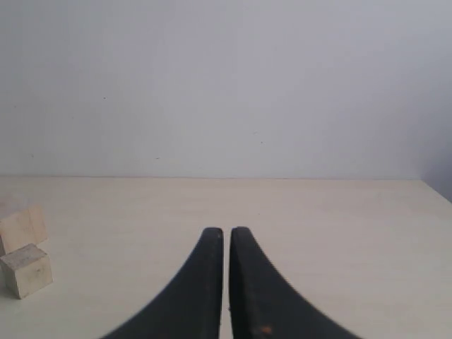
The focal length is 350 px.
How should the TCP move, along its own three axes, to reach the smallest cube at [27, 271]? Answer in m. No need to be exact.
Go 0.22 m to the left, 0.19 m down and 0.23 m forward.
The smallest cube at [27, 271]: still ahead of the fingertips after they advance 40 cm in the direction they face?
no
